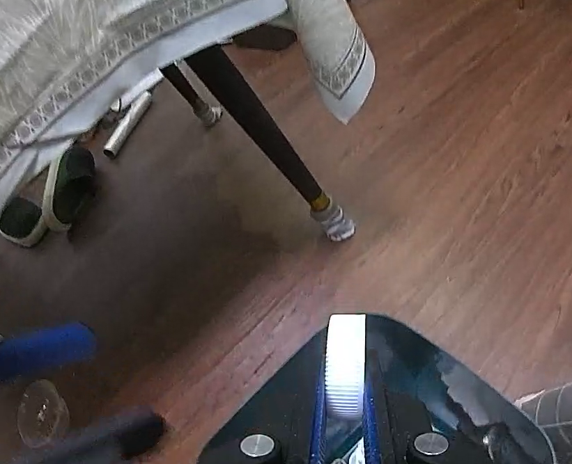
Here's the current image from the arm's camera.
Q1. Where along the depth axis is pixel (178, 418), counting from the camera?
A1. 63.3 cm from the camera.

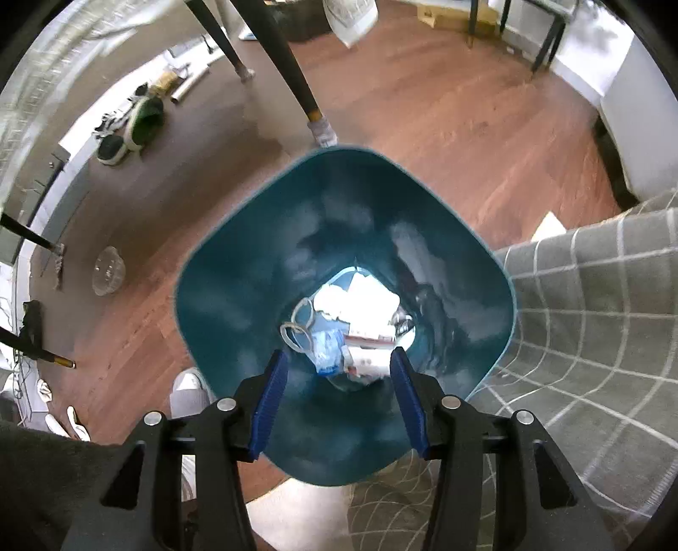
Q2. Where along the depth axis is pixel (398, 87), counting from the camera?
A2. 58.7 cm from the camera.

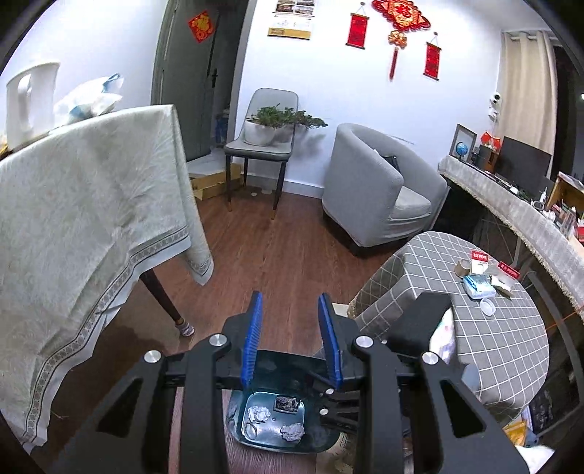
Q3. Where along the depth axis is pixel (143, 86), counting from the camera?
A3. 126.7 cm from the camera.

